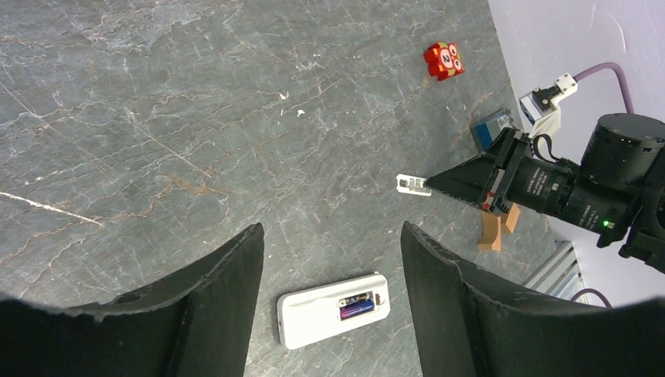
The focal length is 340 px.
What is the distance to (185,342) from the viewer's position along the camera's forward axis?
0.067 metres

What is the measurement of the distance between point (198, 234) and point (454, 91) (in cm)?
44.6

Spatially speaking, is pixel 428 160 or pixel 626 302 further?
pixel 626 302

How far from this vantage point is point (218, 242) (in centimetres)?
29.9

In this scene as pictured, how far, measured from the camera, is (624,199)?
0.325m

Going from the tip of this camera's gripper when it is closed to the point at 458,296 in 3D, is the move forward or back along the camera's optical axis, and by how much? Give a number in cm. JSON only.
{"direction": "back", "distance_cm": 6.7}

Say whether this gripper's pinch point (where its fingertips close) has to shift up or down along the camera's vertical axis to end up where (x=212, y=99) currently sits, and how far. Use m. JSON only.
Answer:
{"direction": "up", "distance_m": 0.103}

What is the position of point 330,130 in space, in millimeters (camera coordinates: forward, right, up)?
(388, -8, 66)

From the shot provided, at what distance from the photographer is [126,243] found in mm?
259

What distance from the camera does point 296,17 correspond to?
382mm

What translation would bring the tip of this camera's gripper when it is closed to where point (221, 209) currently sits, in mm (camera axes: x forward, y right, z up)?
(155, -103, 1)

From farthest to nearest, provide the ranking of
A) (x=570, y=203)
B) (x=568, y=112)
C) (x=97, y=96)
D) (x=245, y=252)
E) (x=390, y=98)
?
(x=568, y=112) > (x=390, y=98) > (x=570, y=203) > (x=97, y=96) > (x=245, y=252)

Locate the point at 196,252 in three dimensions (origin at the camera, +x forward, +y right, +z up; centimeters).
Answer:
(28.7, -12.0, -5.4)

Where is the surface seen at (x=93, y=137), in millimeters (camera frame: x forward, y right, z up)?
(256, -187, 39)

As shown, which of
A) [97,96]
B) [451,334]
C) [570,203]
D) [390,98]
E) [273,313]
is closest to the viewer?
[451,334]

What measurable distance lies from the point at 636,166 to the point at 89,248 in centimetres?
45.9

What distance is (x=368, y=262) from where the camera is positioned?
0.394 m

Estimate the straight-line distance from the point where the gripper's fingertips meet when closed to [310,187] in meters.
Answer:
0.216

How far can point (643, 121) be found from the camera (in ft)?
1.027

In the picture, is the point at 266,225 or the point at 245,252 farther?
the point at 266,225

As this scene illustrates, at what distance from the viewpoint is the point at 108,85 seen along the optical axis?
266mm

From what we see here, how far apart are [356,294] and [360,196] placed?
112mm

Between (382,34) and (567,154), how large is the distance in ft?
1.551

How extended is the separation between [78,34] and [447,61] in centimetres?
45.2

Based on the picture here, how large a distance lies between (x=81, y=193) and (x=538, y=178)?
1.406 feet

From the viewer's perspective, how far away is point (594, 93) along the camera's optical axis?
0.611 meters

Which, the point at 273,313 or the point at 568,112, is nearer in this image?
the point at 273,313
